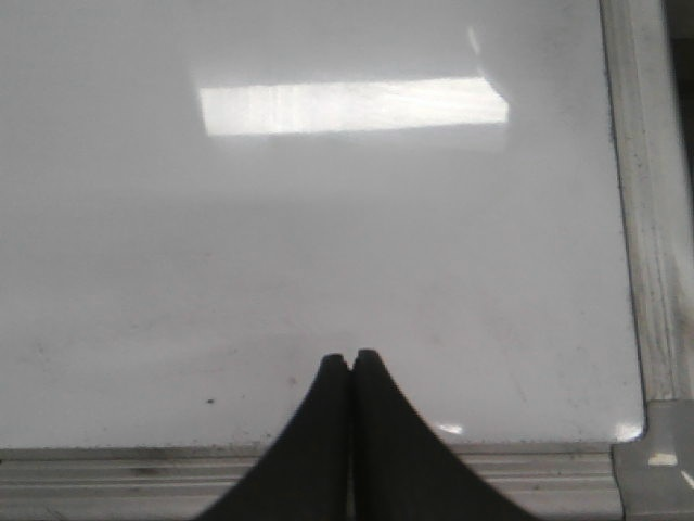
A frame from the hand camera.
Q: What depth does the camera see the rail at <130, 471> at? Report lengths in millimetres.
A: Approx. 162 mm.
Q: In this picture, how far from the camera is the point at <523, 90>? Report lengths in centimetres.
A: Approx. 17.8 cm.
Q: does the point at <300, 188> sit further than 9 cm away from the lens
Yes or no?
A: Yes.
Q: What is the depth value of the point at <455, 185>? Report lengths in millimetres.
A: Approx. 173 mm.
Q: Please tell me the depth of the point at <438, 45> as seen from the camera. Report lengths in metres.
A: Approx. 0.180 m.
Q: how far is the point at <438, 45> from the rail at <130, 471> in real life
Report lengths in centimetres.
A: Approx. 16.8 cm.
